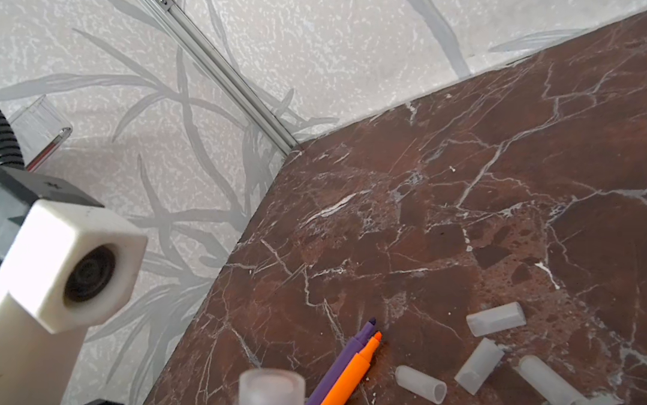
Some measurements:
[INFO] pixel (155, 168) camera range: 69.8 cm
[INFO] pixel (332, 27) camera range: 64.3 cm
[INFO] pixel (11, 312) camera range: 10.4 cm
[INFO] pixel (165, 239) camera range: 69.6 cm
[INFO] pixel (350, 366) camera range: 36.8 cm
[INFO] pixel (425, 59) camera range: 62.2 cm
